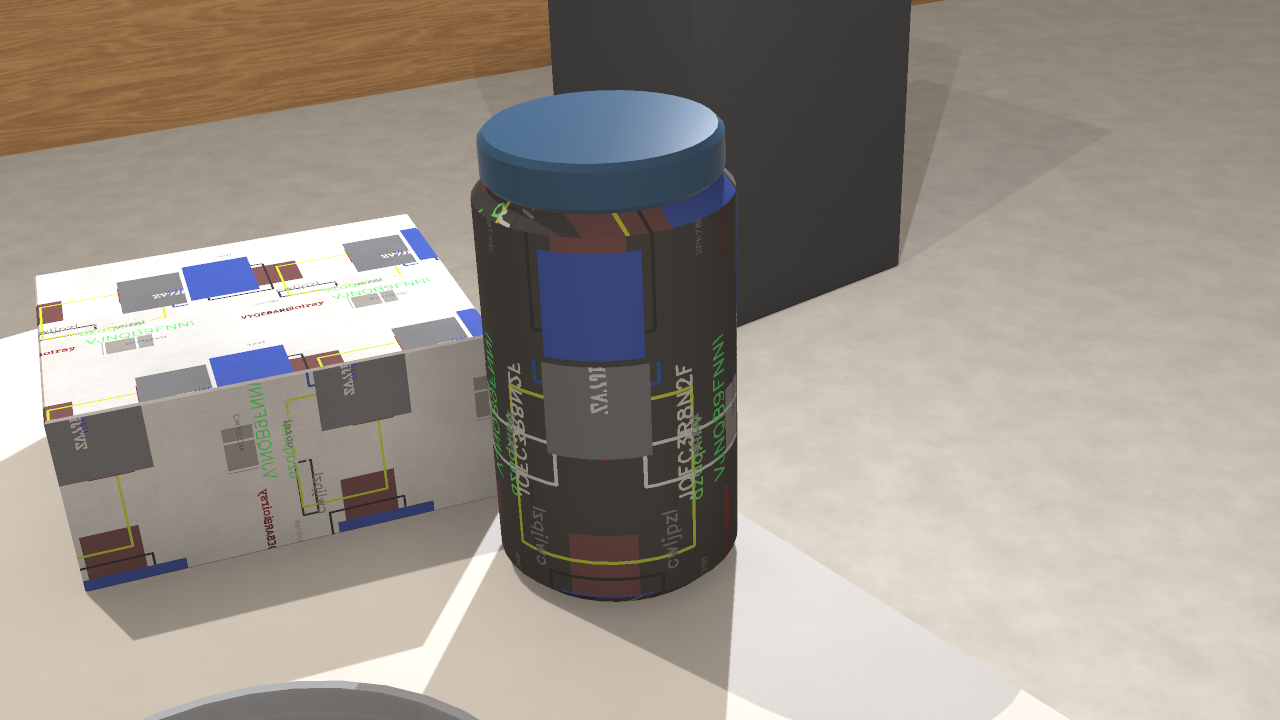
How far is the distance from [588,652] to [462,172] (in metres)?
2.426

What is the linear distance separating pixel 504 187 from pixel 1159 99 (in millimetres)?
2925

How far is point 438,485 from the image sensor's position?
52.3 cm

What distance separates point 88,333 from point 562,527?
190 mm

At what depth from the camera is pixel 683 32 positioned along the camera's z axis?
1932mm

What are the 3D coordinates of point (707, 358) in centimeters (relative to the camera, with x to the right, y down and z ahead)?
(2.0, 0.0, 44.4)

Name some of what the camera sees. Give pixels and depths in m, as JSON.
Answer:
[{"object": "box", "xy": [259, 396], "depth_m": 0.484}]

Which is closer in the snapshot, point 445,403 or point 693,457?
point 693,457

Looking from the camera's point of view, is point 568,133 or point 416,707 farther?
point 568,133

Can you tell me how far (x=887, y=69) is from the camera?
7.118 feet

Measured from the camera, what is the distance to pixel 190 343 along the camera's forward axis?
1.665 feet

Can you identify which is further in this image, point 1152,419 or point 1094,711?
point 1152,419

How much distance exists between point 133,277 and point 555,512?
212 mm

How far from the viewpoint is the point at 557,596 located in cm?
47.9

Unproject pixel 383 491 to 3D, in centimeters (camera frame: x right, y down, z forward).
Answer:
(-9.0, 4.6, 51.6)

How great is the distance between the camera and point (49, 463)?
0.568m

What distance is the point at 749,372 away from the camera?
203.6 cm

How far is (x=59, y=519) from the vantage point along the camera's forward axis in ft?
1.743
